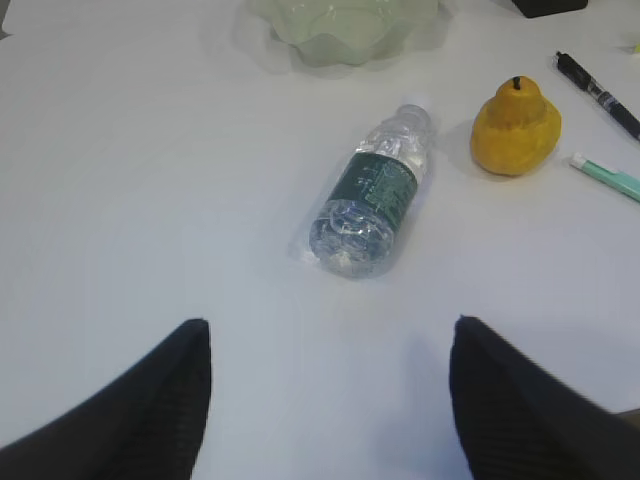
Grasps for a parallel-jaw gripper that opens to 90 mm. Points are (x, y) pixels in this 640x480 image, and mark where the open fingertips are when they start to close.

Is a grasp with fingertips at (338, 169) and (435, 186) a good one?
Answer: Yes

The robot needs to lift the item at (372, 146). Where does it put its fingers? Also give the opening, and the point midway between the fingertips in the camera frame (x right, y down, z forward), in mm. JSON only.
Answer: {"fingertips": [[340, 167], [430, 195]], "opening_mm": 79, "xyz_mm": [52, -34, 400]}

